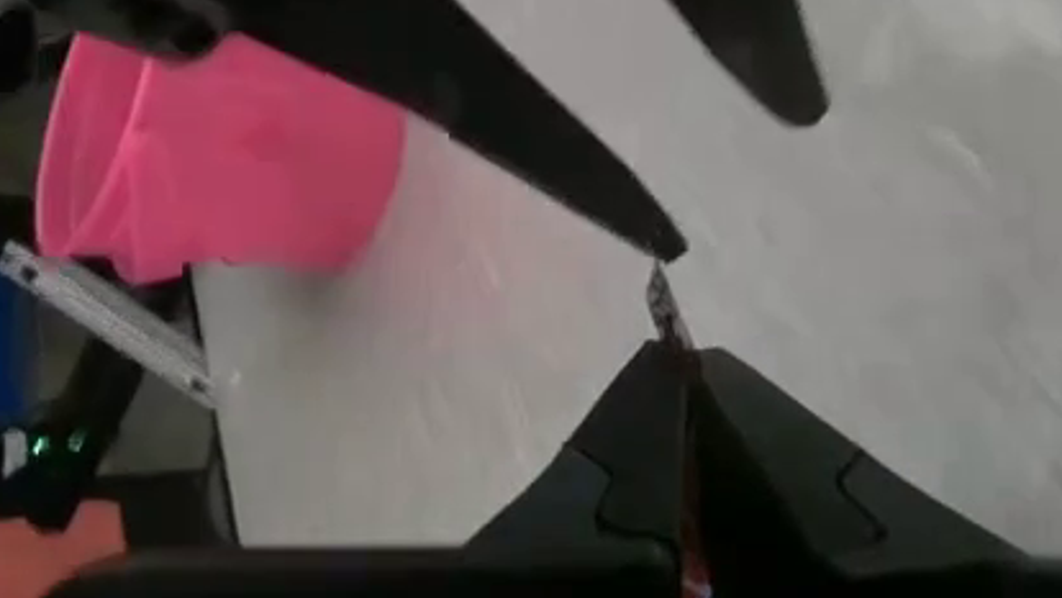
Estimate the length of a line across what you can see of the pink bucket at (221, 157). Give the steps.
Actual span ≈ 16.7 cm
Opposite edges: (42, 160), (398, 160)
Span in pixels = 398 - 42 = 356 px
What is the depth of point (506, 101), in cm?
10.2
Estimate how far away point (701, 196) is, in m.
0.26
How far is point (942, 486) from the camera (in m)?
0.19
